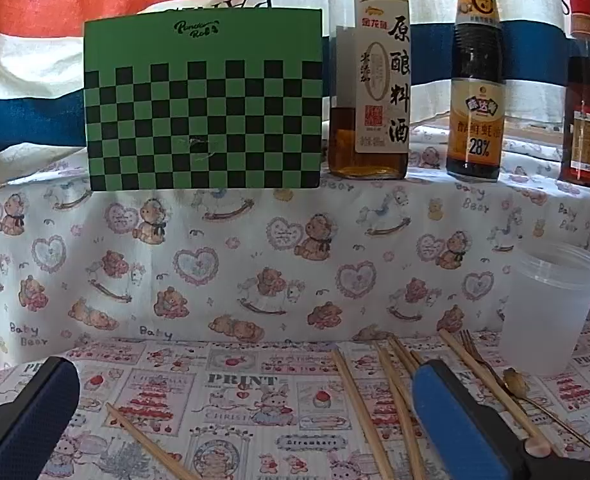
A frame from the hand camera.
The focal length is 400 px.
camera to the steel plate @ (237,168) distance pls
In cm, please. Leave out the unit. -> No steel plate in this image.
Give the depth of the spoon @ (518,386) relative to the camera. In cm, please. Leave out the unit. -> 26.9
Give a pixel on a green checkered box, and its distance along the optical axis in cm. -> (204,101), 25.6 cm
